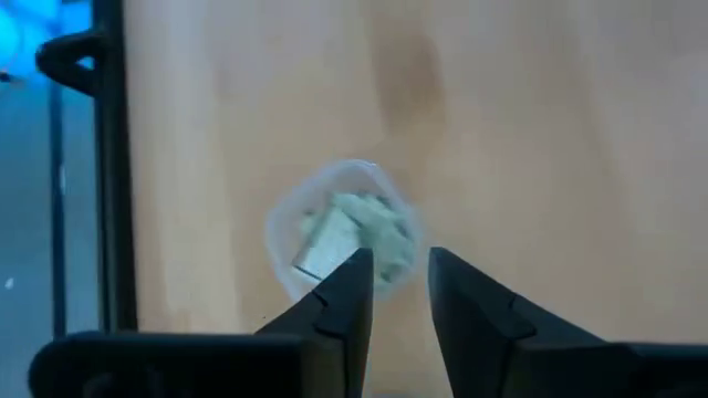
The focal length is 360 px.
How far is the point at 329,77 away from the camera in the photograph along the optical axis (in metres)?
0.28

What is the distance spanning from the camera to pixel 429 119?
0.816ft

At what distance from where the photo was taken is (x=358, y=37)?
28.2cm

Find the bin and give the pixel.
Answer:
(344, 231)

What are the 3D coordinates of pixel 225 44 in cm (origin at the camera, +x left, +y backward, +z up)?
(11.1, -29.9, 13.3)

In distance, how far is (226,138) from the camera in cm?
28.3

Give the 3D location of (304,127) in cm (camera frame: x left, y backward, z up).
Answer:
(4.0, -27.1, 5.6)

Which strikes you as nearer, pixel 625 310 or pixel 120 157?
pixel 625 310

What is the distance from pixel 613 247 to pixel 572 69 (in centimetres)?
11.9

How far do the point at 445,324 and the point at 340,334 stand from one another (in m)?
0.04

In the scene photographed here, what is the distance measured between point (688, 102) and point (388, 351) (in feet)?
0.74

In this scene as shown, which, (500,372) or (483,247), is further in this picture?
(483,247)

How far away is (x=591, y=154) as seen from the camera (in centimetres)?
20.7

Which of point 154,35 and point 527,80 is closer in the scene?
point 527,80

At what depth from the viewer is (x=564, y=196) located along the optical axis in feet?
0.66

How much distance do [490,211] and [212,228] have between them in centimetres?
19.7

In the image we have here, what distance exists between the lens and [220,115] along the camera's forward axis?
0.29m

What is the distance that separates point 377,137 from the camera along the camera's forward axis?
0.26 m
